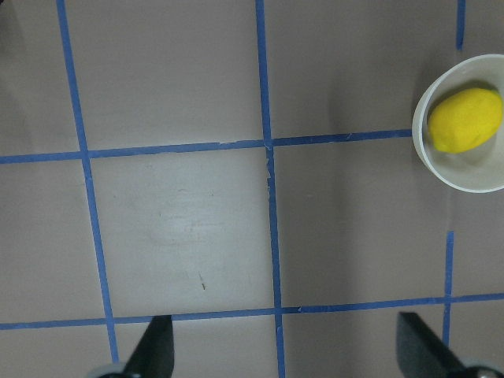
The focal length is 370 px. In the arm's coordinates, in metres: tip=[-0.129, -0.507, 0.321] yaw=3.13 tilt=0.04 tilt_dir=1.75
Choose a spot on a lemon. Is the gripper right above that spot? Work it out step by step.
Lemon: at (466, 120)
Going straight down, the gripper lands at: (263, 195)
Error right in the picture ≈ 0.230 m
Error up in the picture ≈ 0.091 m
Picture right, in the arm's axes = (cos(yaw), sin(yaw)) = (cos(3.13), sin(3.13)) = (-1.000, 0.012)
Picture up, in the arm's axes = (-sin(yaw), cos(yaw)) = (-0.012, -1.000)
Move = error right × picture right + error up × picture up = 0.230 × (-1.000, 0.012) + 0.091 × (-0.012, -1.000) = (-0.231, -0.088) m
New position = tip + move = (-0.129, -0.507) + (-0.231, -0.088) = (-0.360, -0.595) m
Length of the move = √((-0.231)² + (-0.088)²) = 0.247 m
Lined up (within 0.02 m)? 0.247 ≥ 0.02, so no
